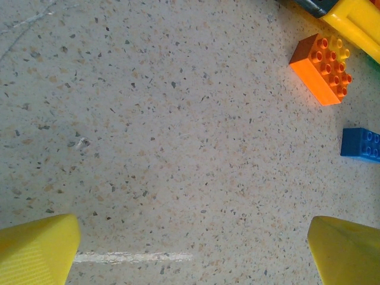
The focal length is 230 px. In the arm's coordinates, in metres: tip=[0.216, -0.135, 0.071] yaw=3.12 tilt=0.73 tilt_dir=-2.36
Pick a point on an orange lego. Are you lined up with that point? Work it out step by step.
Orange lego: at (322, 68)
Going straight down, the gripper lands at: (142, 198)
Offset right in the picture ≈ 0.157 m
Offset up in the picture ≈ 0.103 m
Picture right, in the arm's axes = (cos(yaw), sin(yaw)) = (cos(3.12), sin(3.12)) = (-1.000, 0.022)
Picture up, in the arm's axes = (-sin(yaw), cos(yaw)) = (-0.022, -1.000)
Move = offset right * picture right + offset up * picture up = 0.157 * (-1.000, 0.022) + 0.103 * (-0.022, -1.000) = (-0.159, -0.100) m
New position = tip + move = (0.216, -0.135) + (-0.159, -0.100) = (0.057, -0.235) m
Distance to move = sqrt((-0.159)^2 + (-0.100)^2) = 0.188 m
Lined up (within 0.02 m)? 0.188 >= 0.02, so no
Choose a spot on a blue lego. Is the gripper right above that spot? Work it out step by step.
Blue lego: at (361, 143)
Going straight down, the gripper lands at: (142, 198)
Offset right in the picture ≈ 0.231 m
Offset up in the picture ≈ 0.037 m
Picture right, in the arm's axes = (cos(yaw), sin(yaw)) = (cos(3.12), sin(3.12)) = (-1.000, 0.022)
Picture up, in the arm's axes = (-sin(yaw), cos(yaw)) = (-0.022, -1.000)
Move = offset right * picture right + offset up * picture up = 0.231 * (-1.000, 0.022) + 0.037 * (-0.022, -1.000) = (-0.232, -0.032) m
New position = tip + move = (0.216, -0.135) + (-0.232, -0.032) = (-0.016, -0.167) m
Distance to move = sqrt((-0.232)^2 + (-0.032)^2) = 0.234 m
Lined up (within 0.02 m)? 0.234 >= 0.02, so no
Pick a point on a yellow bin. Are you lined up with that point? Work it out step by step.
Yellow bin: at (356, 21)
Going straight down, the gripper lands at: (142, 198)
Offset right in the picture ≈ 0.179 m
Offset up in the picture ≈ 0.144 m
Picture right, in the arm's axes = (cos(yaw), sin(yaw)) = (cos(3.12), sin(3.12)) = (-1.000, 0.022)
Picture up, in the arm's axes = (-sin(yaw), cos(yaw)) = (-0.022, -1.000)
Move = offset right * picture right + offset up * picture up = 0.179 * (-1.000, 0.022) + 0.144 * (-0.022, -1.000) = (-0.182, -0.140) m
New position = tip + move = (0.216, -0.135) + (-0.182, -0.140) = (0.034, -0.275) m
Distance to move = sqrt((-0.182)^2 + (-0.140)^2) = 0.230 m
Lined up (within 0.02 m)? 0.230 >= 0.02, so no
